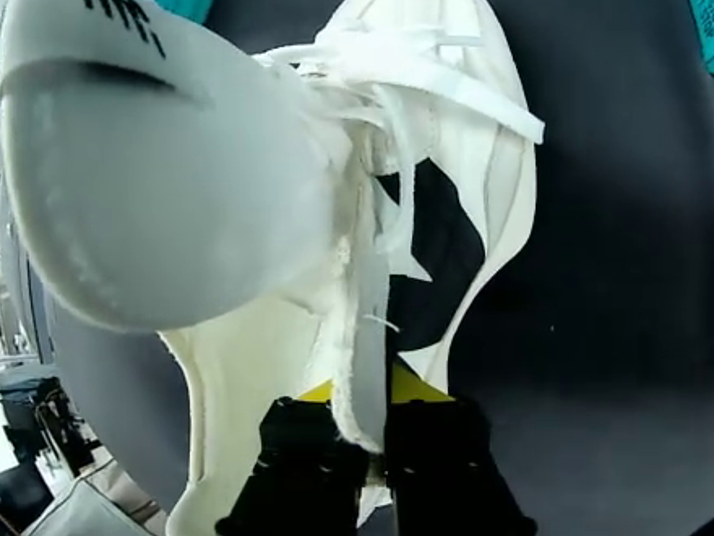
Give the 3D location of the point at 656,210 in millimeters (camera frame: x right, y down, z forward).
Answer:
(155, -26, 125)

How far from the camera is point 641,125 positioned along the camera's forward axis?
121 mm

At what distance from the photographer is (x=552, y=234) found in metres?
0.152

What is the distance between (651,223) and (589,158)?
0.162 feet

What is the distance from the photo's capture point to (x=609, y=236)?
139mm

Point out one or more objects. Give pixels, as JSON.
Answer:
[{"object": "white shoe", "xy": [458, 166]}]

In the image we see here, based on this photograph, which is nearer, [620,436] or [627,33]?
[627,33]

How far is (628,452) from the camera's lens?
139mm

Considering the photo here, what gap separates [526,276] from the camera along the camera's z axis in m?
0.160

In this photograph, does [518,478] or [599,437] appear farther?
[518,478]

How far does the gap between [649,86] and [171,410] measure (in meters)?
0.491

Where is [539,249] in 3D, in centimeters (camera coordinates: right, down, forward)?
(9.3, -0.8, 15.6)

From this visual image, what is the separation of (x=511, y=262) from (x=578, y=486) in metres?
0.162

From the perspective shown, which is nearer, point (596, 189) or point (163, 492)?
point (596, 189)

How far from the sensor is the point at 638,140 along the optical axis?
124mm

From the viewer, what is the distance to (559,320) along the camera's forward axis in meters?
0.155

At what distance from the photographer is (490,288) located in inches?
6.64

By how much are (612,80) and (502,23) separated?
0.233 ft
